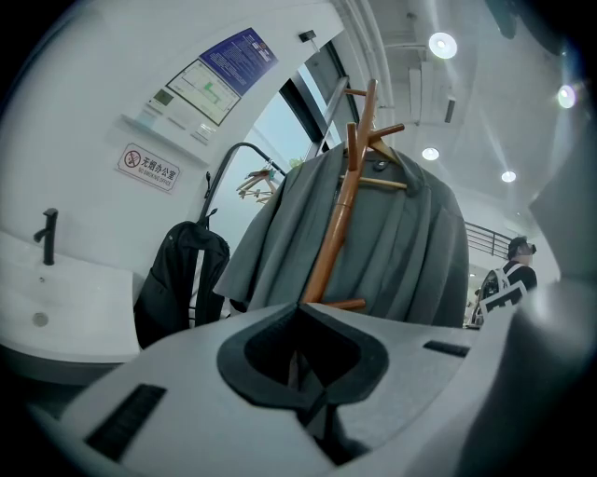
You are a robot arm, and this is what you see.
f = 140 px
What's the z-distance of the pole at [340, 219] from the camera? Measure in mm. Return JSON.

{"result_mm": 258}

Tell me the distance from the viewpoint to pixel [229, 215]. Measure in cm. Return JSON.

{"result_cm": 94.6}

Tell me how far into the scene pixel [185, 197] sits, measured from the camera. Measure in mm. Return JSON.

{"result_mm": 480}

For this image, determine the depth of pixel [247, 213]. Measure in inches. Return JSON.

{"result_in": 41.8}

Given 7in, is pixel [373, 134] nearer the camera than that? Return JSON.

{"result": false}

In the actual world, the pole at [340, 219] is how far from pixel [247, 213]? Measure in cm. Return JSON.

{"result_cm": 94.5}

